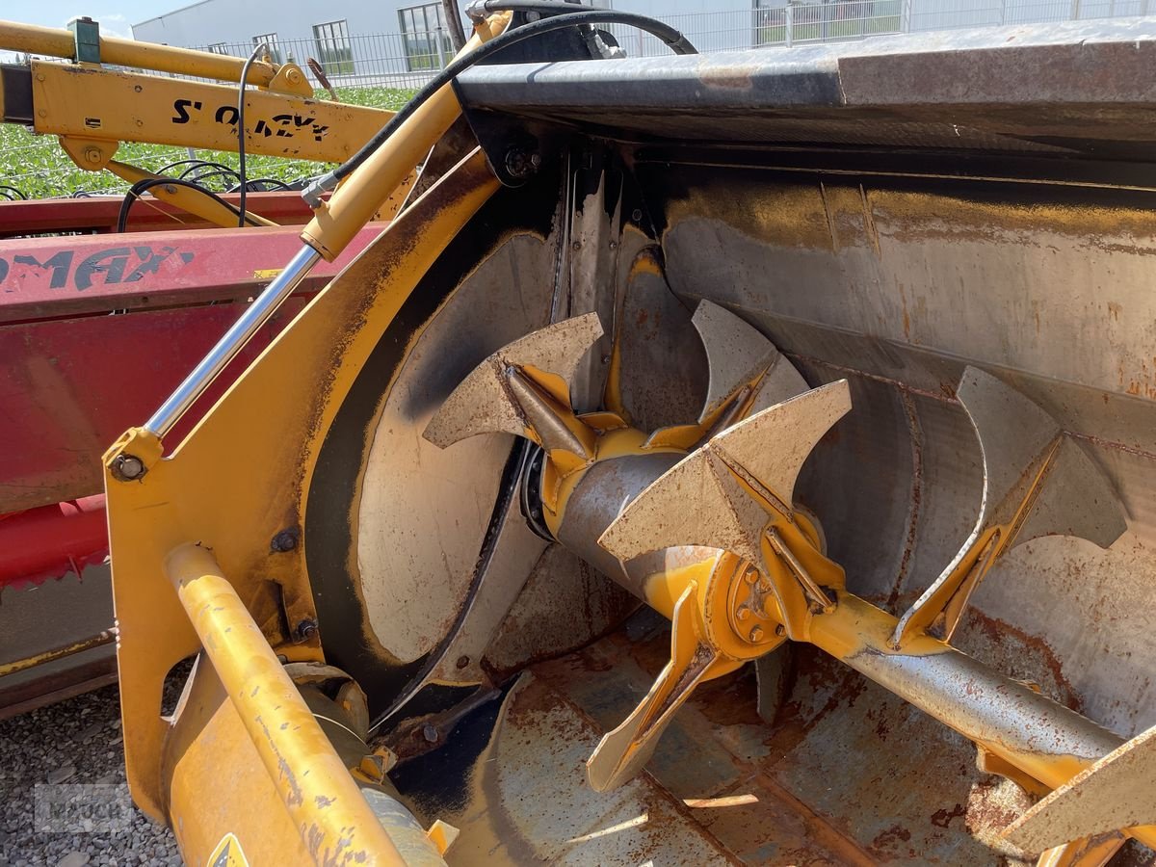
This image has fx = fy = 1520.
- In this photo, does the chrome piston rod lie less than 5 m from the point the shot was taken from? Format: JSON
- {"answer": true}
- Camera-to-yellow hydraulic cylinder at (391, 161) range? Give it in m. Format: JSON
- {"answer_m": 2.40}
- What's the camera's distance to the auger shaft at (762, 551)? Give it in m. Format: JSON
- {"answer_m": 2.18}
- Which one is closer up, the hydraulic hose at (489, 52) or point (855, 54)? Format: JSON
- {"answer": "point (855, 54)"}
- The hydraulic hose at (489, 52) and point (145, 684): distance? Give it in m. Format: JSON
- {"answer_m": 1.10}
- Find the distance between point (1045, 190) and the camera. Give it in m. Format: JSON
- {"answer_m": 2.04}
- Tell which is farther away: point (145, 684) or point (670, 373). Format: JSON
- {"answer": "point (670, 373)"}
